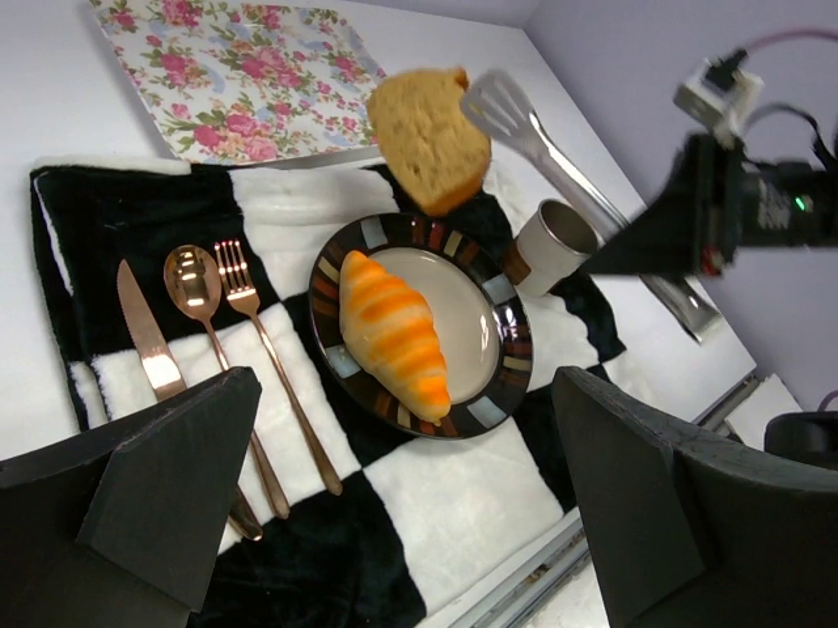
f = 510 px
Quick sanity check: is the golden-orange croissant closer than 0.17 metres to the end effector tips?
=> no
From the wrist camera, does the cup show up left or right of the gripper?
=> right
What forward distance along the gripper's pointing direction separates the fingertips from the cutlery at (240,288)?
=> 0.191 metres
How far is the cutlery at (240,288) displaced sideways from the gripper fingers?
=> left: 0.137 metres
